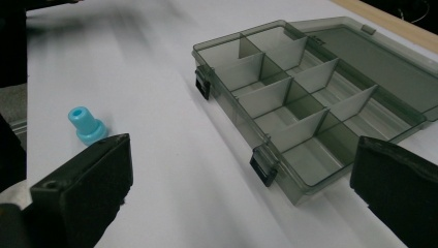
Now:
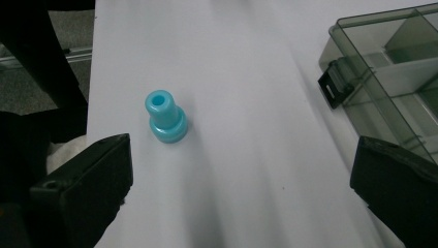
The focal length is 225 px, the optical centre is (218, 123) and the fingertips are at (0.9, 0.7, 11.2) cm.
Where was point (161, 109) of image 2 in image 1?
[79, 117]
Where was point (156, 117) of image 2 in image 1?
[79, 126]
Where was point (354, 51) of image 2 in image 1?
[204, 62]
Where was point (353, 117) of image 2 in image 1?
[221, 102]
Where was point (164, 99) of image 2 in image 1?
[81, 111]
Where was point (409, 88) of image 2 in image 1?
[243, 79]
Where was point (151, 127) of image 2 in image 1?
[78, 137]
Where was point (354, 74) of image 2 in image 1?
[205, 73]
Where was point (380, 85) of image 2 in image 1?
[217, 75]
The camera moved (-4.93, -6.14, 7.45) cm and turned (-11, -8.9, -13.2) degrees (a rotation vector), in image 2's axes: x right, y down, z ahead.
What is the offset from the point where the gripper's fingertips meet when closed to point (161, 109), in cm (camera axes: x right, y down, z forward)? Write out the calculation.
Match in image 1: (79, 117)
Lens distortion: small
Without the rotation = (79, 117) rotated by (11, 8.9, 13.2) degrees = (129, 49)
Parallax in y = 49 - 109 = -60 px
Pixels from centre = 49 - 123 = -74 px
Depth = (focal length · move down - pixels from centre · move ahead) / parallax = (225 · (-6.14) - (-74) · 7.45) / (-60) = (-1381.5 - (-551.3)) / (-60) = -830.2 / (-60) = 13.8 cm
Right of the camera = (x - centre x) · depth / focal length = (161 - 218) · 13.8 / 225 = -3.5 cm
Down from the camera = (y - centre y) · depth / focal length = (109 - 123) · 13.8 / 225 = -0.9 cm
Offset = (right, down, depth) - fingertips = (-3.5, -0.9, 13.8) - (0.9, 0.7, 11.2) = (-4.4, -1.6, 2.6) cm
If I closed now, would that point be between the fingertips? no
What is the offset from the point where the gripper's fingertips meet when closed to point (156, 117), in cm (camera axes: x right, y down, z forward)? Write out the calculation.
Match in image 1: (79, 126)
Lens distortion: small
Without the rotation = (79, 126) rotated by (11, 8.9, 13.2) degrees = (128, 57)
Parallax in y = 57 - 117 = -60 px
Pixels from centre = 57 - 123 = -66 px
Depth = (focal length · move down - pixels from centre · move ahead) / parallax = (225 · (-6.14) - (-66) · 7.45) / (-60) = (-1381.5 - (-491.7)) / (-60) = -889.8 / (-60) = 14.8 cm
Right of the camera = (x - centre x) · depth / focal length = (156 - 218) · 14.8 / 225 = -4.1 cm
Down from the camera = (y - centre y) · depth / focal length = (117 - 123) · 14.8 / 225 = -0.4 cm
Offset = (right, down, depth) - fingertips = (-4.1, -0.4, 14.8) - (0.9, 0.7, 11.2) = (-5.0, -1.1, 3.6) cm
If I closed now, would that point be between the fingertips? no
